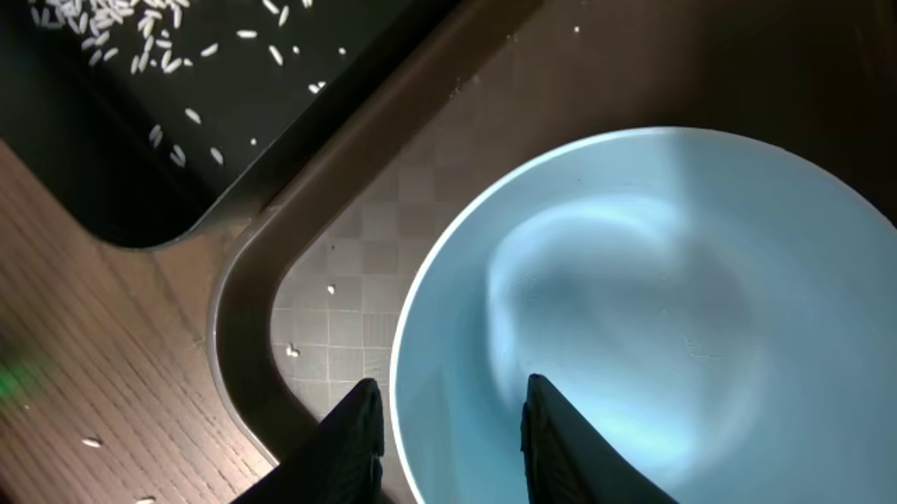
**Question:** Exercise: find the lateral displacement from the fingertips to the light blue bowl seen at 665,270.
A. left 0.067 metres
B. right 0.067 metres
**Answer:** B

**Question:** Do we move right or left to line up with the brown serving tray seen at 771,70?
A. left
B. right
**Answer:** B

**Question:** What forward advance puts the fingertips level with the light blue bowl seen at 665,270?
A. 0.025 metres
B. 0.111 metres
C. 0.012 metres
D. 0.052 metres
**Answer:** D

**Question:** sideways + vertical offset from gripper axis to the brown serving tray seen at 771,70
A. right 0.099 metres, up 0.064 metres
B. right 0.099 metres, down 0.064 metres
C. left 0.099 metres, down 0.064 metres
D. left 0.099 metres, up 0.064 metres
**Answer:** A

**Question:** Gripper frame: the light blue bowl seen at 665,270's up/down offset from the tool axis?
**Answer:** up 0.008 metres

